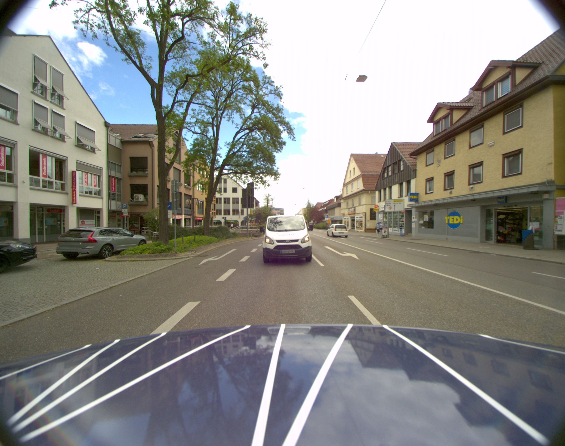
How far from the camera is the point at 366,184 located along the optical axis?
33376mm

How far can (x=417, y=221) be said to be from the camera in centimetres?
2040

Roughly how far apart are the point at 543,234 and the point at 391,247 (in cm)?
727

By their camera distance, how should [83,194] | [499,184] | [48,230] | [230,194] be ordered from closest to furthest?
1. [499,184]
2. [48,230]
3. [83,194]
4. [230,194]

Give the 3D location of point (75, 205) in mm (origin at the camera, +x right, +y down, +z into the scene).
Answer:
(-17447, -1685, 16674)

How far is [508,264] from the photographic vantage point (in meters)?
7.75

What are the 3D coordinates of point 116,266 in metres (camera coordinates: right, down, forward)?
(-7.37, 1.83, 8.77)

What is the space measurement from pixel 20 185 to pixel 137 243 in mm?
9174

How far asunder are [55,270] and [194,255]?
5.37 m

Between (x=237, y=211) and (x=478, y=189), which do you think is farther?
(x=237, y=211)

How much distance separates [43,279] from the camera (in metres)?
6.88

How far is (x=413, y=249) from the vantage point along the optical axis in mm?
11886

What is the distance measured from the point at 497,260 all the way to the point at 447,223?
905 cm

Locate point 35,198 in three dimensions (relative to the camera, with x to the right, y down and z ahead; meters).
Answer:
(-17.85, -1.89, 14.26)

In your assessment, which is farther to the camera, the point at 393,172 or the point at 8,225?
the point at 393,172

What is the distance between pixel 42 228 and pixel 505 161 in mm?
35351

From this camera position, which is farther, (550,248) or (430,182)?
(430,182)

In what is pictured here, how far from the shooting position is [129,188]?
929 inches

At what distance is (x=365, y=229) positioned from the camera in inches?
1309

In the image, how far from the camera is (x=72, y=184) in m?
16.6

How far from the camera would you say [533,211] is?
11.1 metres

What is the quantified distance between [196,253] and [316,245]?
26.6ft

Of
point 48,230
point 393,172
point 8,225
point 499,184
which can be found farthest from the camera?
point 393,172
